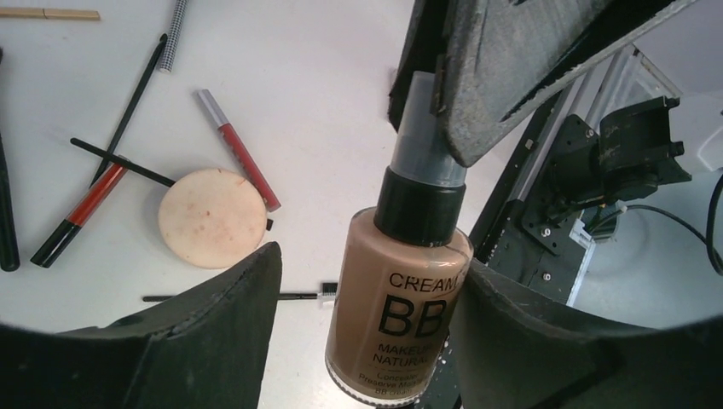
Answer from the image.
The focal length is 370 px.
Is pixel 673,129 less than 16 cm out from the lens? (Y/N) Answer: N.
